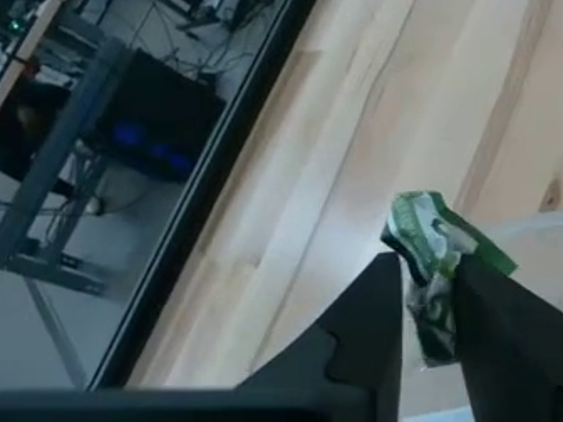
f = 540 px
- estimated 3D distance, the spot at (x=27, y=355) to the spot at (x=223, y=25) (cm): 170
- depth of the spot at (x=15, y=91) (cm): 194
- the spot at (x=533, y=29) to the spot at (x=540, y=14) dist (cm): 1
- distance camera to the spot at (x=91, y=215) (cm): 280
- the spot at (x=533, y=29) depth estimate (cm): 29
